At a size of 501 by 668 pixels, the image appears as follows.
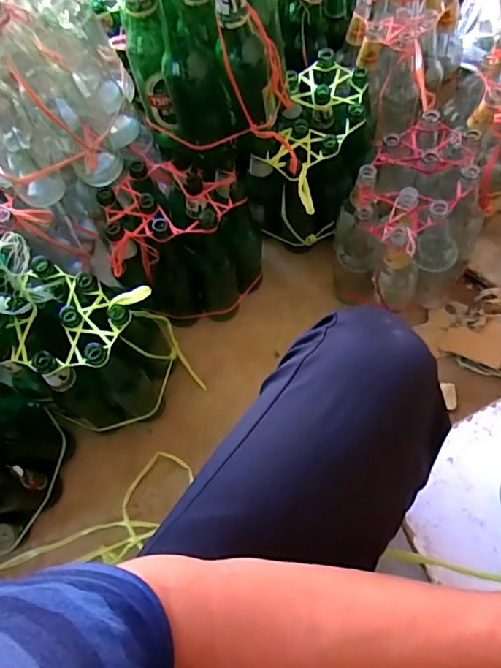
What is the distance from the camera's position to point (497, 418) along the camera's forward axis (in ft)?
1.968

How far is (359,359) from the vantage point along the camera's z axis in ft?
1.233

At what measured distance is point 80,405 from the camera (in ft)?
2.502

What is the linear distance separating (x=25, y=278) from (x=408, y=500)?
55.1 centimetres

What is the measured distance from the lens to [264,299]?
93.8cm

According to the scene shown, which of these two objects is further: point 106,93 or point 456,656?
point 106,93

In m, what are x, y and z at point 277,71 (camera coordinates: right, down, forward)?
(0.036, -0.344, 0.660)

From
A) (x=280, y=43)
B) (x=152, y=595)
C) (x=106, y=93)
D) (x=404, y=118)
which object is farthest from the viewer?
(x=404, y=118)

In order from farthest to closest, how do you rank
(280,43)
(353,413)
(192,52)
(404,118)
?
(404,118) → (280,43) → (192,52) → (353,413)

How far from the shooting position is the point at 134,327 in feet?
2.336

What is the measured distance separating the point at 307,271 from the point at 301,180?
24.0 centimetres

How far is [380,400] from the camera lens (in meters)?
0.372

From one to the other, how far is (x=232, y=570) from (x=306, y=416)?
119mm

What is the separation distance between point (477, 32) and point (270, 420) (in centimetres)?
98.9

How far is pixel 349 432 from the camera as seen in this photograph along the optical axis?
37.2cm

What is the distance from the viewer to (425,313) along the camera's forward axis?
0.918 metres

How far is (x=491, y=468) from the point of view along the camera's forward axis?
57.3cm

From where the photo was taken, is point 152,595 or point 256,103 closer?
point 152,595

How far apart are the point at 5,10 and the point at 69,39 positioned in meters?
0.127

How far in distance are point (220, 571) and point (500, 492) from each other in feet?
1.268

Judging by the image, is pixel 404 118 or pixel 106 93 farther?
pixel 404 118

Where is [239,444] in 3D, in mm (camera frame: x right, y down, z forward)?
(-9, 88, 398)

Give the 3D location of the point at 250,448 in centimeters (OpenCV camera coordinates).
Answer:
(0.0, 8.9, 39.0)
